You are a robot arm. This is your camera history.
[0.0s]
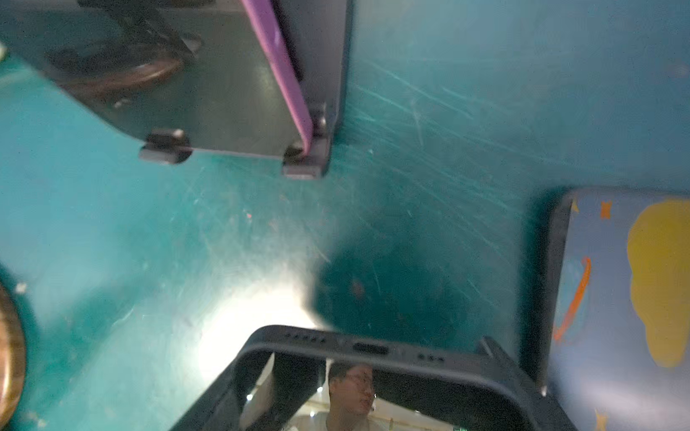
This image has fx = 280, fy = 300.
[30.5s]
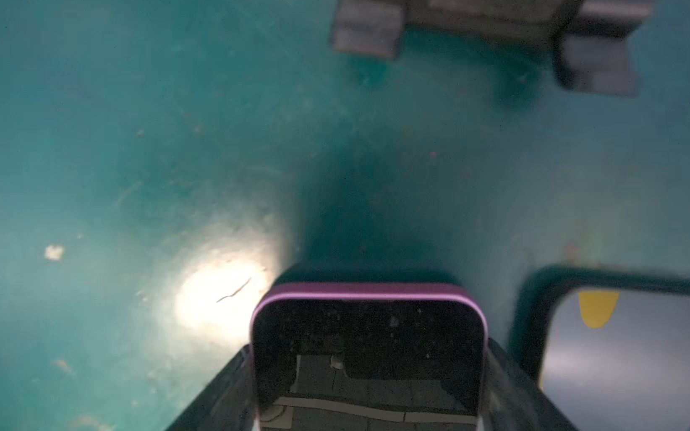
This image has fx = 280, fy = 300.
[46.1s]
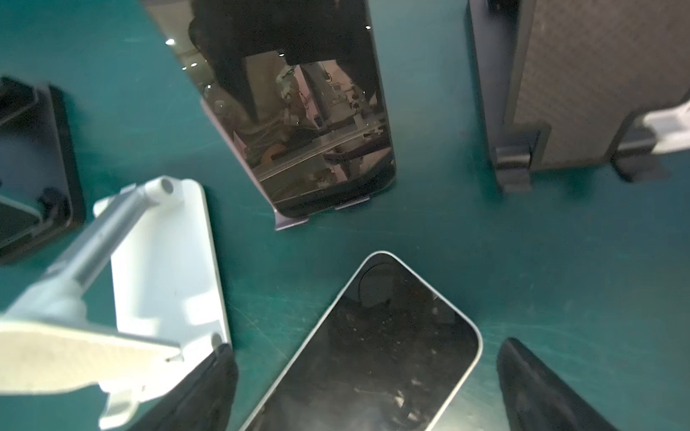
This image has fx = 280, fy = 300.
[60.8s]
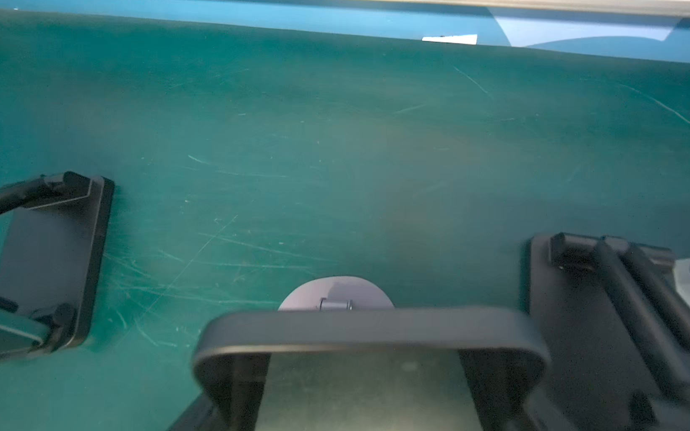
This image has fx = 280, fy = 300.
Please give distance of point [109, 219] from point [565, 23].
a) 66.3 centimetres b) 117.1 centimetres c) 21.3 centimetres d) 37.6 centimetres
d
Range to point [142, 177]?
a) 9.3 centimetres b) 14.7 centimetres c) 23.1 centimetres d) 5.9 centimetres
c
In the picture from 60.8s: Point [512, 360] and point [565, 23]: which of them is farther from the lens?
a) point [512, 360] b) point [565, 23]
b
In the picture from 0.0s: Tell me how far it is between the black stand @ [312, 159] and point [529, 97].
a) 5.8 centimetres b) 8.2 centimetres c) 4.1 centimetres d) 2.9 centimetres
b
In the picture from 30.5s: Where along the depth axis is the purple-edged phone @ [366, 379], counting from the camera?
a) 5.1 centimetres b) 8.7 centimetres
b
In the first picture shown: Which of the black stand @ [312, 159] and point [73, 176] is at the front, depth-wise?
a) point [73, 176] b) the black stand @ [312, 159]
b
